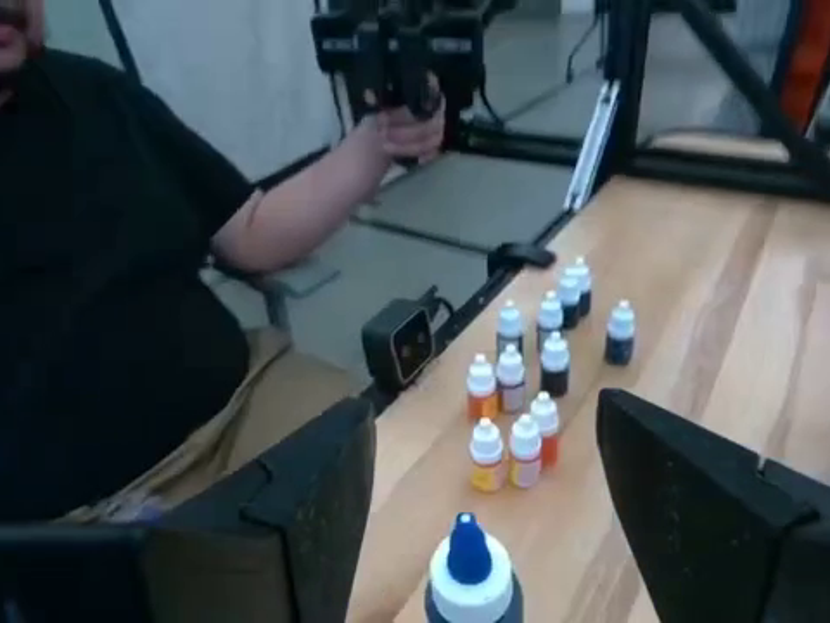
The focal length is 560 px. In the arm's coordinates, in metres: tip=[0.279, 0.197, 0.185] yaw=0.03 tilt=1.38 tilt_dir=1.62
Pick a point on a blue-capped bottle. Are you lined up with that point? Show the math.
Blue-capped bottle: at (467, 568)
Where the gripper would land if lowered vertically: below the image
Gap right in the image ~ -0.009 m
Gap up in the image ~ 0.026 m
Image right, in the arm's axes = (cos(yaw), sin(yaw)) = (cos(0.03), sin(0.03)) = (1.000, 0.030)
Image up, in the arm's axes = (-sin(yaw), cos(yaw)) = (-0.030, 1.000)
Move = gap right * image right + gap up * image up = -0.009 * (1.000, 0.030) + 0.026 * (-0.030, 1.000) = (-0.010, 0.026) m
Goal = tip + move = (0.279, 0.197) + (-0.010, 0.026) = (0.269, 0.223) m
Distance to move = sqrt((-0.010)**2 + 0.026**2) = 0.028 m
Lined up (within 0.02 m)? 0.028 >= 0.02, so no
